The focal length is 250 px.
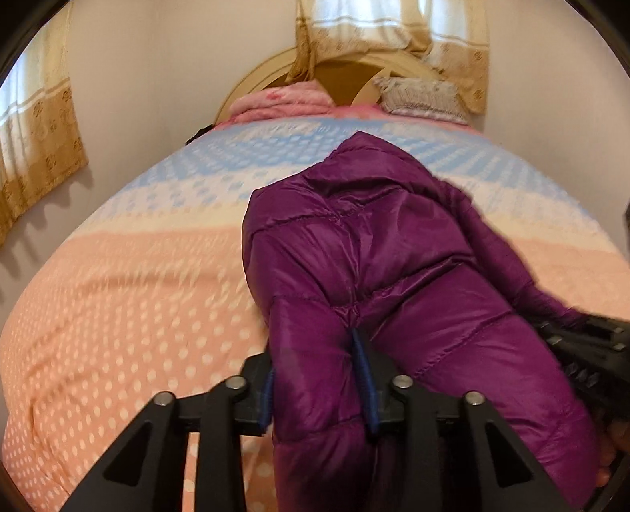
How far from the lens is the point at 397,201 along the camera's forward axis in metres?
0.157

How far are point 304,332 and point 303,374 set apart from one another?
0.022m

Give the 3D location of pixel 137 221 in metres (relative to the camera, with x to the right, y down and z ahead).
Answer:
(-0.344, -0.073, 0.387)

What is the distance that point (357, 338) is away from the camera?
0.103 metres

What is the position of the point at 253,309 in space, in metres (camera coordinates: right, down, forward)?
(-0.058, 0.049, 0.222)

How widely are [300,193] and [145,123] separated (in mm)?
1954

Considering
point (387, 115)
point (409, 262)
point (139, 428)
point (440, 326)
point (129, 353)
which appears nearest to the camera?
point (139, 428)

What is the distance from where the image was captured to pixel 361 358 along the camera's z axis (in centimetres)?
9.0

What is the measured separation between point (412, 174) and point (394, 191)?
26mm

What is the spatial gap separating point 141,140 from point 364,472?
2.027 metres

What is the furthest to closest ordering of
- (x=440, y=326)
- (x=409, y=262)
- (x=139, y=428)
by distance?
(x=409, y=262) > (x=440, y=326) > (x=139, y=428)

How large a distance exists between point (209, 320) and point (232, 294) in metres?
0.037

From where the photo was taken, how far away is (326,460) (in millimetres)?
68

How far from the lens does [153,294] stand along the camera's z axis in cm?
23.9

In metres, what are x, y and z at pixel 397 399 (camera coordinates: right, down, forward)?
(0.027, 0.046, 0.067)

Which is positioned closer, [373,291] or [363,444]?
[363,444]

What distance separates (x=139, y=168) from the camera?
136.2 centimetres

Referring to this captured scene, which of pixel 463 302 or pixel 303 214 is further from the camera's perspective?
pixel 303 214

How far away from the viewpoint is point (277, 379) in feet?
0.288

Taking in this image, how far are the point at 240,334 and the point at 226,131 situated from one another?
3.570 feet

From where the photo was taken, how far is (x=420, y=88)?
1.176 m

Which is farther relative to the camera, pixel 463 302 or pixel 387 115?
pixel 387 115

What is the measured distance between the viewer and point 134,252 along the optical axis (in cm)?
30.6
